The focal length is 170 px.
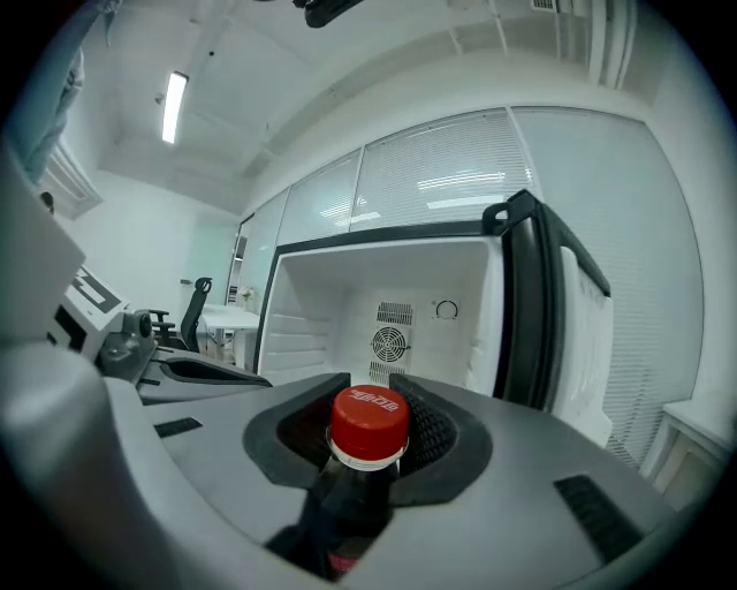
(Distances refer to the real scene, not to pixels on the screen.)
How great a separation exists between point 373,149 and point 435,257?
56.50 inches

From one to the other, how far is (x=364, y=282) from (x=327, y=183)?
4.624 feet

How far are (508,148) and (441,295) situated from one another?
1.010 meters

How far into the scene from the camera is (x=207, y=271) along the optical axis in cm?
266.2

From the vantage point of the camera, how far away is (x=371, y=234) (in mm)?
231

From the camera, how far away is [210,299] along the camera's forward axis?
2.691m

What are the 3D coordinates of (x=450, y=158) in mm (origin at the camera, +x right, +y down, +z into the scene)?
(468, -753, 825)

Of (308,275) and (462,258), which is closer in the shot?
(462,258)

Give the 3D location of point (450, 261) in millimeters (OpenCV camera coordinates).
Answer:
(106, -35, 216)

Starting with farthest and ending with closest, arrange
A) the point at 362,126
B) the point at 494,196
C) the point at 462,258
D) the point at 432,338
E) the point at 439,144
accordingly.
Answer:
the point at 362,126 > the point at 439,144 > the point at 494,196 > the point at 432,338 > the point at 462,258

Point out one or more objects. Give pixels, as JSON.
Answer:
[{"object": "soda bottle", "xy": [366, 429]}]

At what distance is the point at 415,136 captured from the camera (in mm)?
981

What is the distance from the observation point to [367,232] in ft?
0.769

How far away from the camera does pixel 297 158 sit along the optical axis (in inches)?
74.19

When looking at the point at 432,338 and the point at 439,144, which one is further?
the point at 439,144

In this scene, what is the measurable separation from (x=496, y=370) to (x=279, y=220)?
222.9cm

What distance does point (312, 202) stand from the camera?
4.886ft

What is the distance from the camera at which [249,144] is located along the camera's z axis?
2119mm
